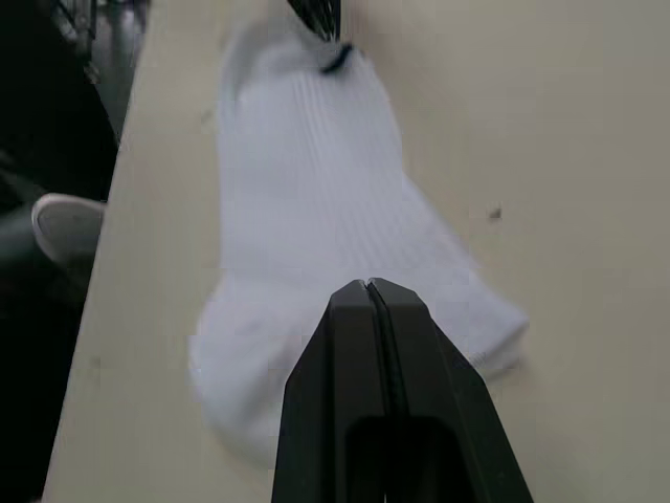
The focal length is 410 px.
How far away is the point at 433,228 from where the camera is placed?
157mm

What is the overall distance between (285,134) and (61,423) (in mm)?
147

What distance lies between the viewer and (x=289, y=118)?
0.659ft

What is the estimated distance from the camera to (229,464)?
11.7cm

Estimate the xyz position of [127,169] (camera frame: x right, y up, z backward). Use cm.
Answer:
(-10.4, 4.0, -20.4)

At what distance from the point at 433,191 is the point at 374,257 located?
0.046m

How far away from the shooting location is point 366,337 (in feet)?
0.225

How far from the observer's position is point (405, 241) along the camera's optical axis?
152 mm

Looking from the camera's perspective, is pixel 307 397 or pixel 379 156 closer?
pixel 307 397

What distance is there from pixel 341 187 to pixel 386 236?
0.111ft

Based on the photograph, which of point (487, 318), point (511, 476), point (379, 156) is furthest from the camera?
point (379, 156)

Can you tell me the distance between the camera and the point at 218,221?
0.583ft

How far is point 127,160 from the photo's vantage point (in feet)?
0.681

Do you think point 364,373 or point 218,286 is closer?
point 364,373

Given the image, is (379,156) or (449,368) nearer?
(449,368)

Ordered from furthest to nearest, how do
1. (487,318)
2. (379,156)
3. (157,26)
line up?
(157,26), (379,156), (487,318)

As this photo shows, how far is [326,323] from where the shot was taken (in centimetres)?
7.4

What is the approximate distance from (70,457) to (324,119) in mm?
168

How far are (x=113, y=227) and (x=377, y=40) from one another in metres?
0.175

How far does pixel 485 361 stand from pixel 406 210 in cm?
6.7

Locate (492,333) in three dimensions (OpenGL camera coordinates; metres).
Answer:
(0.048, -0.026, -0.123)

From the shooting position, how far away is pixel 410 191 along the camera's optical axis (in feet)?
0.558

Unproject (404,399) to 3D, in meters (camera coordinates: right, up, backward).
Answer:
(0.010, -0.022, -0.059)
